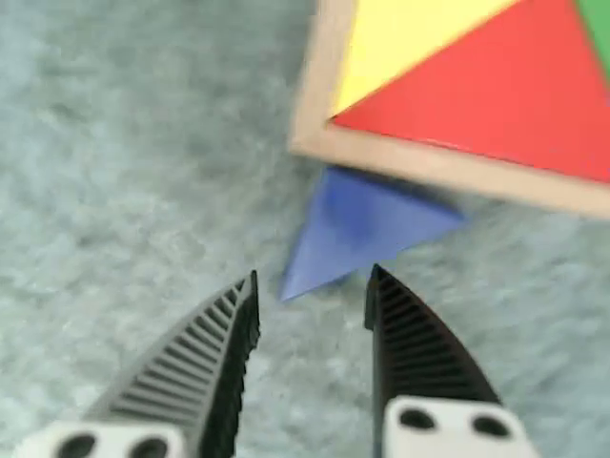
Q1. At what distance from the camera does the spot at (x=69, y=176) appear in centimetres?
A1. 14.7 cm

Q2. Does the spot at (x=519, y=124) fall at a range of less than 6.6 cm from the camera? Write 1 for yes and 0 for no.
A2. 0

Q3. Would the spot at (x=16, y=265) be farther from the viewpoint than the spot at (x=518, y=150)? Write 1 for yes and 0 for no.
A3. 1

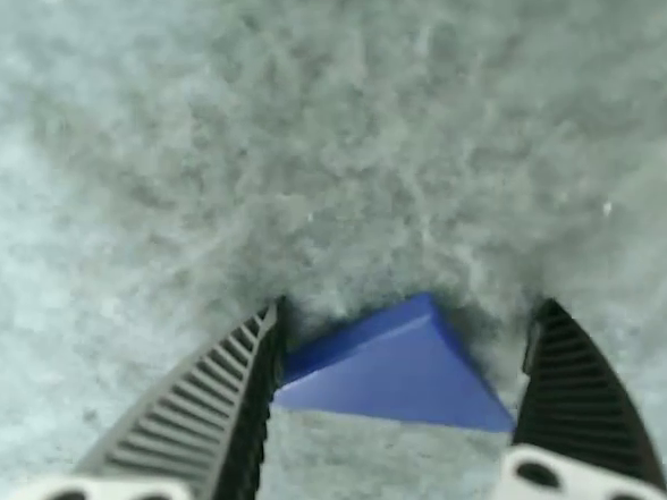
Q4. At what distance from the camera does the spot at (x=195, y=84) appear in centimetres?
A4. 8.3 cm

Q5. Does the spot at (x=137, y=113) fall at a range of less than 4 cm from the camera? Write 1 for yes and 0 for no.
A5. 0

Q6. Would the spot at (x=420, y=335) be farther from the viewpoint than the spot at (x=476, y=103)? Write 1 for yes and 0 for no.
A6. 1

